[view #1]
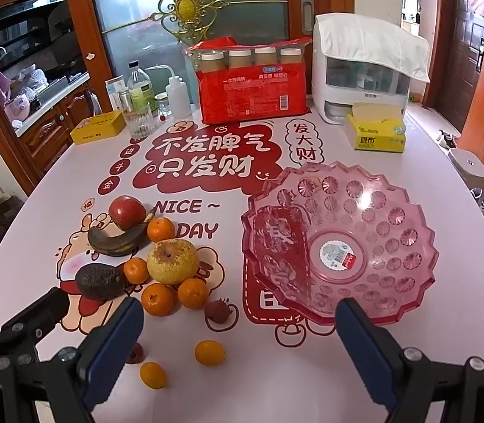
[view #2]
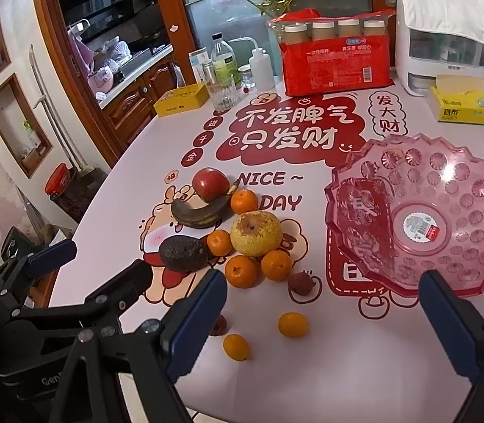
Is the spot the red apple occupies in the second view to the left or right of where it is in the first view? right
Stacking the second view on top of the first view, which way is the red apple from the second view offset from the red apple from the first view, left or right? right
